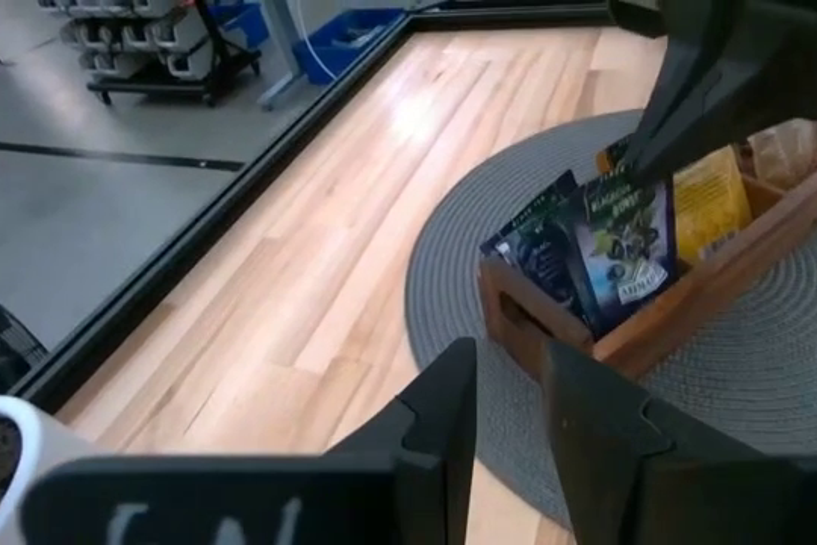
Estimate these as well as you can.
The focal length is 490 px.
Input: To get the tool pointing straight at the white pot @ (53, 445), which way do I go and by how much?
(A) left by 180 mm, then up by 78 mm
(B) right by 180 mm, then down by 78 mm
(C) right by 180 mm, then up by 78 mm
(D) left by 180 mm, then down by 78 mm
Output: (D)
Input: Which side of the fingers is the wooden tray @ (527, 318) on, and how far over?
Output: Right by 19 mm.
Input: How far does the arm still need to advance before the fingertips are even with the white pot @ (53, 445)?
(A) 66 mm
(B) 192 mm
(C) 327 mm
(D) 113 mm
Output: (A)
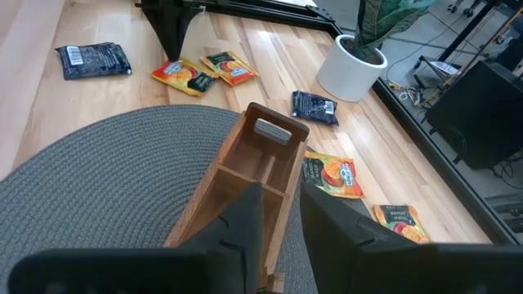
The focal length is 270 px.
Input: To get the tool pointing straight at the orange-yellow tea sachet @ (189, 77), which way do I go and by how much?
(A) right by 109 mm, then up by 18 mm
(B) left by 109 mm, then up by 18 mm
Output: (B)
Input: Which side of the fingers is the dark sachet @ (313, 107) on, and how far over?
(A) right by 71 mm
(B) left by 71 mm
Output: (A)
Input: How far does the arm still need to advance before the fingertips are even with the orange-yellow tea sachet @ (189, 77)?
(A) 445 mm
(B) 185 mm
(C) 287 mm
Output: (C)
